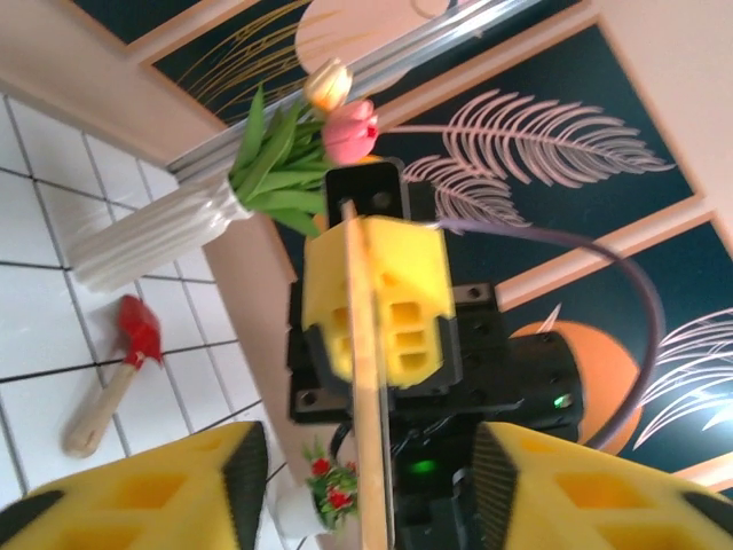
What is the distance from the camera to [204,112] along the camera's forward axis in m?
0.700

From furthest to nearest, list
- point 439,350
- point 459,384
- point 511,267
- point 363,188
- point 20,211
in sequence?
point 511,267 → point 20,211 → point 363,188 → point 459,384 → point 439,350

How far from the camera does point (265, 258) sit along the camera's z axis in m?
0.779

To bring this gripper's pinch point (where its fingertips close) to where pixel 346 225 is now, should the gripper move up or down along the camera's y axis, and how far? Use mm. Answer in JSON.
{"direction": "up", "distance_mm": 51}

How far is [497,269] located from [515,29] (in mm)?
395

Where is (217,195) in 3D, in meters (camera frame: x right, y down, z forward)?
(-0.139, -0.077, 0.426)

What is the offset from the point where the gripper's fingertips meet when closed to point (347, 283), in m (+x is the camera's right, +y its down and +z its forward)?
(-0.006, -0.032, 0.042)

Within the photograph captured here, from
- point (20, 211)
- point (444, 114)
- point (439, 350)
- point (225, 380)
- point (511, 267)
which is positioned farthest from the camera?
point (444, 114)

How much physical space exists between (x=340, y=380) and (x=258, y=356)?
614 mm

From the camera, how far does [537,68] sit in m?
0.722

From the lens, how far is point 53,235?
1.451 ft

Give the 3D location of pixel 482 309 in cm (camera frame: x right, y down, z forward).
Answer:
(5.6, 1.5, 21.6)

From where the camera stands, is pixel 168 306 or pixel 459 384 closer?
pixel 459 384

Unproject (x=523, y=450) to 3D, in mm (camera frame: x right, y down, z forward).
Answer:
(27, 29, 76)

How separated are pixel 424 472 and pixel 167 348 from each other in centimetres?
38.4

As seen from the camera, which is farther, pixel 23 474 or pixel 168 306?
pixel 168 306

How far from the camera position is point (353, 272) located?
0.135 m

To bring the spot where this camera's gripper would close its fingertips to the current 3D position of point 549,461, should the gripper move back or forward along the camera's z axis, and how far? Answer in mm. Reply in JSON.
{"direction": "back", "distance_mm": 21}

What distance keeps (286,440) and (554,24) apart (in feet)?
2.598

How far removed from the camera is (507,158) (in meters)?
0.720

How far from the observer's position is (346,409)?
0.650ft

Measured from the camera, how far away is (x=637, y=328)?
25.67 inches

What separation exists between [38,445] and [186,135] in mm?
536

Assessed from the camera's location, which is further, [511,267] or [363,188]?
[511,267]

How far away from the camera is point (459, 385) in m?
0.189

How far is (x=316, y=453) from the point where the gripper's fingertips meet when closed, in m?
0.577

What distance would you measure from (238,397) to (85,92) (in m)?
0.442
